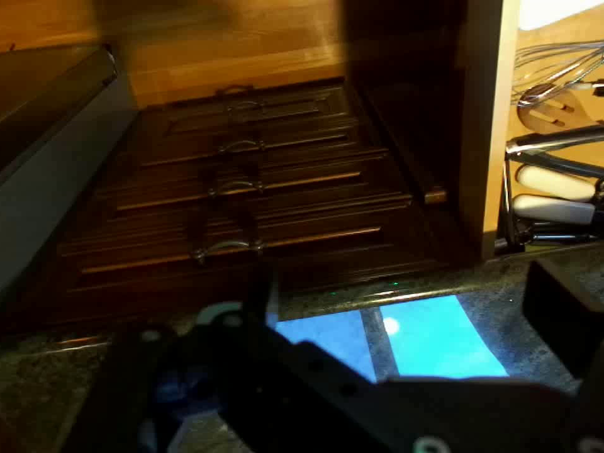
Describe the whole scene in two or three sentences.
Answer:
The view looks down over a dark speckled countertop toward a row of dark wood drawer fronts with curved metal handles and a warm-toned wooden floor. On the right, an open drawer holds kitchen utensils, including a whisk. Dark gripper parts fill the bottom of the picture, and two bright blue patches show on the counter.
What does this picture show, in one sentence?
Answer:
A wrist or gripper camera looks down past dark gripper parts at a kitchen counter edge, dark wooden drawer fronts and an open drawer of utensils.
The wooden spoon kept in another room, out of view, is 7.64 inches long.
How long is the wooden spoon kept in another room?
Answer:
7.64 inches
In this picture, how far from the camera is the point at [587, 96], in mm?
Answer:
Roughly 531 mm
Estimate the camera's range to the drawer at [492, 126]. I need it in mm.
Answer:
Roughly 482 mm
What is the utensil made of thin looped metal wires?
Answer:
A whisk
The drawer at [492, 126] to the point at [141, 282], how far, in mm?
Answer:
Roughly 452 mm
